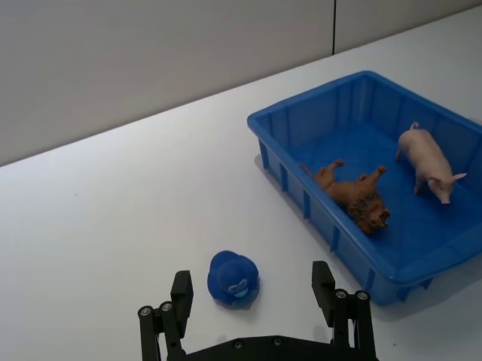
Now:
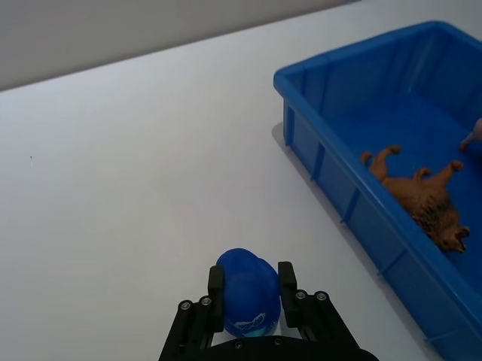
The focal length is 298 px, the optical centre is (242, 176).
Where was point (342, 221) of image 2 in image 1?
[304, 218]
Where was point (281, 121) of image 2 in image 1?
[259, 152]
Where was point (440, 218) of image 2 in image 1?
[367, 205]
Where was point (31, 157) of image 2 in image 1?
[79, 192]
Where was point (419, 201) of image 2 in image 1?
[353, 195]
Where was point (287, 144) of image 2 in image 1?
[265, 168]
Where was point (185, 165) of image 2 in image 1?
[190, 189]
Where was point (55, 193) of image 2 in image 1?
[98, 215]
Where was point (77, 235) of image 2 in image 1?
[114, 242]
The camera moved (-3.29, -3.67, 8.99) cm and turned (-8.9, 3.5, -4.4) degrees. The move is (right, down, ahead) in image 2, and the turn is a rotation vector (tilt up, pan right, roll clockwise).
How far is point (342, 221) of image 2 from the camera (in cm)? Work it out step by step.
Same point in image 1: (304, 218)
Lens distortion: small
With the camera's turn undone = (304, 218) rotated by (8.9, -3.5, 4.4) degrees = (283, 175)
Parallax in x = 283 - 342 = -59 px
Pixels from centre = 283 - 242 = 41 px
Depth = (focal length * move right - pixels from centre * move ahead) / parallax = (298 * (-3.29) - 41 * 8.99) / (-59) = (-980.42 - 368.59) / (-59) = -1349.01 / (-59) = 22.9 cm
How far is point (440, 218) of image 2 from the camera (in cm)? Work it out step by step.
Same point in image 1: (367, 205)
Lens distortion: small
With the camera's turn undone = (367, 205) rotated by (8.9, -3.5, 4.4) degrees = (345, 167)
Parallax in x = 345 - 440 = -95 px
Pixels from centre = 345 - 242 = 103 px
Depth = (focal length * move right - pixels from centre * move ahead) / parallax = (298 * (-3.29) - 103 * 8.99) / (-95) = (-980.42 - 925.97) / (-95) = -1906.39 / (-95) = 20.1 cm
